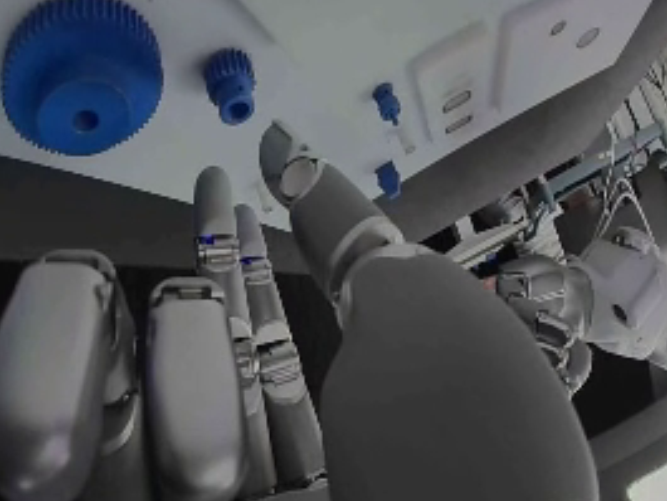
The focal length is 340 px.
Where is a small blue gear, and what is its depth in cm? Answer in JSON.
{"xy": [227, 74], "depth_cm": 11.7}
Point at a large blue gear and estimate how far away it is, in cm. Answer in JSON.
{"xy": [79, 69], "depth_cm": 7.7}
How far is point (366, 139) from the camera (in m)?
0.244
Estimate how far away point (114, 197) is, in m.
0.187
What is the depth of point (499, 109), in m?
0.265
